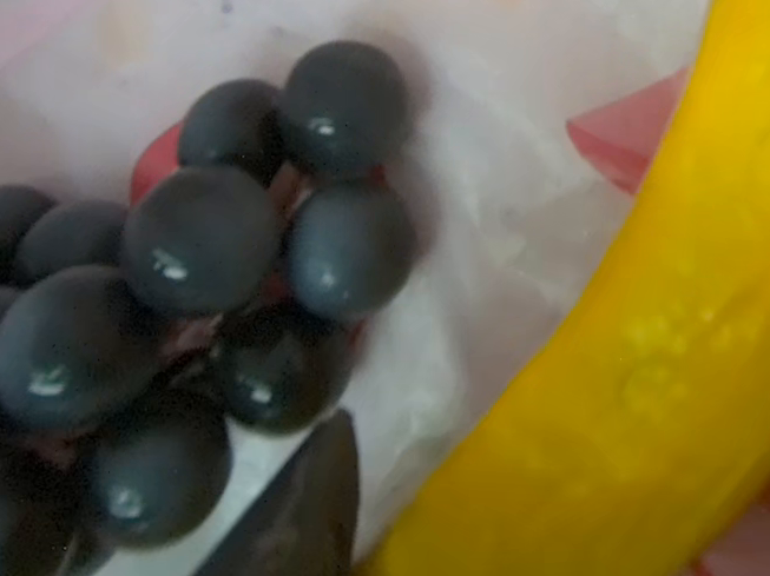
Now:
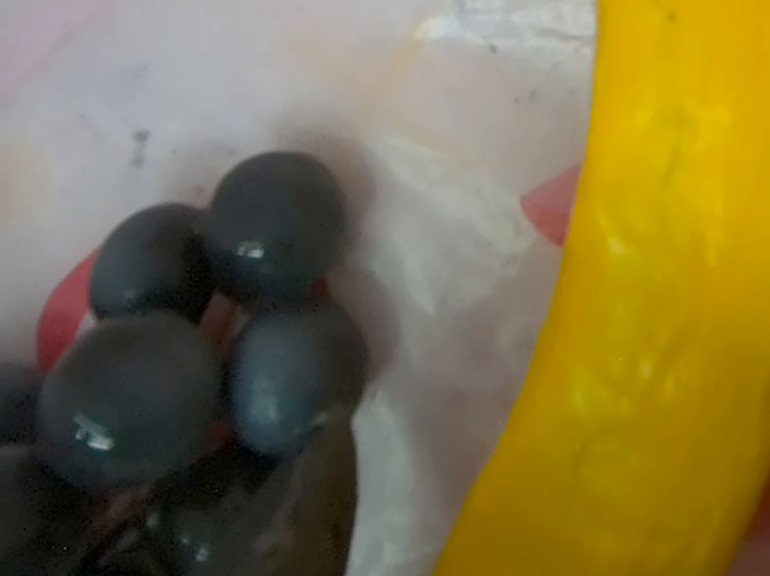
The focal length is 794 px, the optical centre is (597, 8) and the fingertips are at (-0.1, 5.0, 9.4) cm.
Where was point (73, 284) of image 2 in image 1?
[164, 142]
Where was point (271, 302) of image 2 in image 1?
[334, 178]
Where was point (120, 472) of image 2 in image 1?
[190, 302]
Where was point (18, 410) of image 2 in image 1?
[108, 238]
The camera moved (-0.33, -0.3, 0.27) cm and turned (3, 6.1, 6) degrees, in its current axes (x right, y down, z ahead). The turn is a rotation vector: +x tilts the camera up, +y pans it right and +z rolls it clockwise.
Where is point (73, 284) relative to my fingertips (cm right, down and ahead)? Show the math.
Same point in image 1: (164, 142)
Lens distortion: small, but non-square pixels can throw off triangulation
Depth by eye ≈ 12.3 cm
Right of the camera ≈ -8.1 cm
Down from the camera ≈ 4.0 cm
From the fingertips = (right, down, depth) - fingertips = (-8.1, 4.0, 12.3) - (-0.1, 5.0, 9.4) = (-8.0, -1.0, 2.9) cm
Between the fingers? no
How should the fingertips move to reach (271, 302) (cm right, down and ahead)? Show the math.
Same point in image 1: (334, 178)
Lens distortion: small, but non-square pixels can throw off triangulation
Depth by eye ≈ 10.8 cm
Right of the camera ≈ -4.4 cm
Down from the camera ≈ 3.7 cm
From the fingertips = (right, down, depth) - fingertips = (-4.4, 3.7, 10.8) - (-0.1, 5.0, 9.4) = (-4.3, -1.3, 1.4) cm
Between the fingers? no
